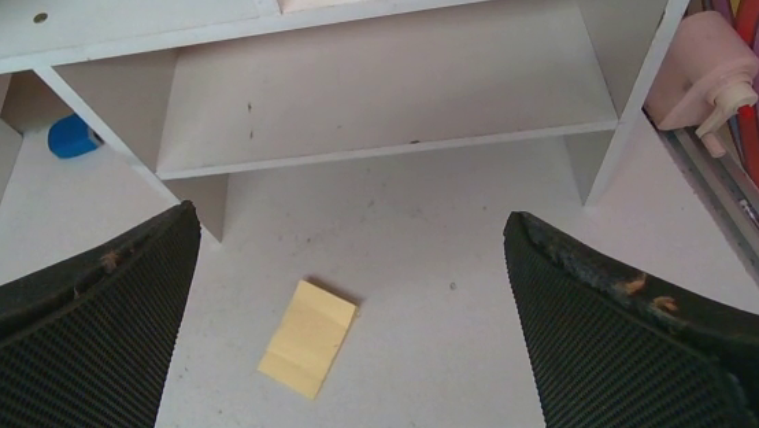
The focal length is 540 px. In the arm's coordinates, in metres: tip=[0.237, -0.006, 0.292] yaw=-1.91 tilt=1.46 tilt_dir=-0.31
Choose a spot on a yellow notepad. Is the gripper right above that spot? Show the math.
Yellow notepad: at (318, 318)
Spot straight below the gripper: (425, 397)
Gap right in the image ≈ -0.079 m
Gap up in the image ≈ 0.057 m
Image right, in the arm's axes = (cos(yaw), sin(yaw)) = (cos(-1.91), sin(-1.91)) = (-0.333, -0.943)
Image up, in the arm's axes = (-sin(yaw), cos(yaw)) = (0.943, -0.333)
Move = gap right × image right + gap up × image up = -0.079 × (-0.333, -0.943) + 0.057 × (0.943, -0.333) = (0.080, 0.056) m
Target = tip + move = (0.237, -0.006) + (0.080, 0.056) = (0.317, 0.050) m
Length of the move = √(0.080² + 0.056²) = 0.098 m
Lined up (within 0.02 m)? 0.098 ≥ 0.02, so no
